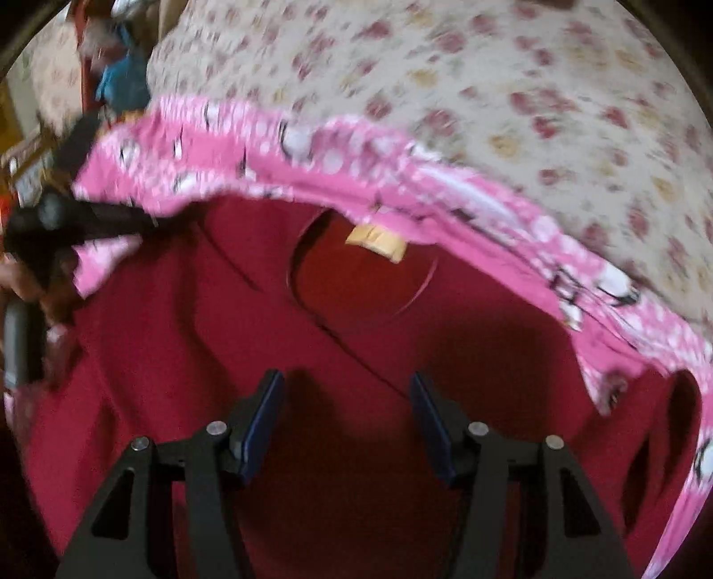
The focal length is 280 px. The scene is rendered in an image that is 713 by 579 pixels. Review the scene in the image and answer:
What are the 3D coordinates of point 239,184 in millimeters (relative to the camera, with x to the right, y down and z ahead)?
(-121, -140, 281)

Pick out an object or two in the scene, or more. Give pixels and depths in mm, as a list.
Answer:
- pink blanket (312,178): 239 mm

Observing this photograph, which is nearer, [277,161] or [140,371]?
[140,371]

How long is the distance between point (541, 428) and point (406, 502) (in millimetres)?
81

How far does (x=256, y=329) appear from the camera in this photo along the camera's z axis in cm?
16.1

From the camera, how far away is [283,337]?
158 mm

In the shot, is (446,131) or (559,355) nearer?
(559,355)

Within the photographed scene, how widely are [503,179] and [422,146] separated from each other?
0.233ft

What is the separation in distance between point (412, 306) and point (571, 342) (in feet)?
0.364

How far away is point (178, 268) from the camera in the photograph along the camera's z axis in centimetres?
18.6

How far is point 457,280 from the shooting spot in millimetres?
171

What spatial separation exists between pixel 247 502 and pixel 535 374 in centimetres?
16.6

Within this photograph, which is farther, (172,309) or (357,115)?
(357,115)

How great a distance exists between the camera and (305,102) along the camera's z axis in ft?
0.772

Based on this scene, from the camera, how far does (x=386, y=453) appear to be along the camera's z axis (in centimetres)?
11.5

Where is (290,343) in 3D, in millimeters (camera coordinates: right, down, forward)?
(-31, 23, 156)

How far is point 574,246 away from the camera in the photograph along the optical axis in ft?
0.478

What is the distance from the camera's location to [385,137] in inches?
7.52
